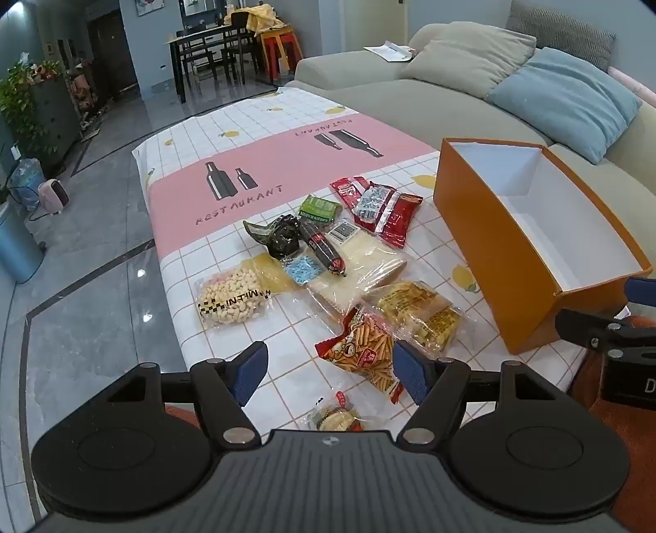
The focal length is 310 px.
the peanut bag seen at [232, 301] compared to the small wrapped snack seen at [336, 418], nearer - The small wrapped snack.
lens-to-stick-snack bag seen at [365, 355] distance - 10.5 in.
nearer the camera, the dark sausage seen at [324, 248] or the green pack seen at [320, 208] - The dark sausage.
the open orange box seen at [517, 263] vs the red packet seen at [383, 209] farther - The red packet.
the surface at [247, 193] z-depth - 20.4 in.
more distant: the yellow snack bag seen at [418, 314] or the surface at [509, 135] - The surface at [509, 135].
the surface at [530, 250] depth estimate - 9.7 in.
